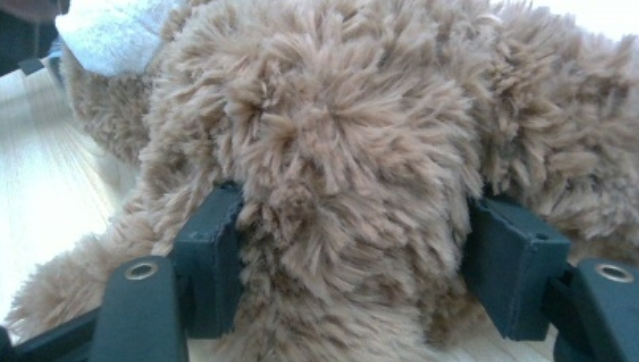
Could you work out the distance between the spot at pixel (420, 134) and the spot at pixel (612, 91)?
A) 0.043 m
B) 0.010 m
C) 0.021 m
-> A
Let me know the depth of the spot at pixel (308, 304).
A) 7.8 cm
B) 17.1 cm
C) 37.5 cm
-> A
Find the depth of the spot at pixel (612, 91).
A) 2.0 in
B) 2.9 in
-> B
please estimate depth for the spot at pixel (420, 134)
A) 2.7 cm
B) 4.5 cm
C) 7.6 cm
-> C
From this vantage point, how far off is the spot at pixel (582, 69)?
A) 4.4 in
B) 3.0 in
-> B
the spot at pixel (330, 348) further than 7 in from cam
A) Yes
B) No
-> B
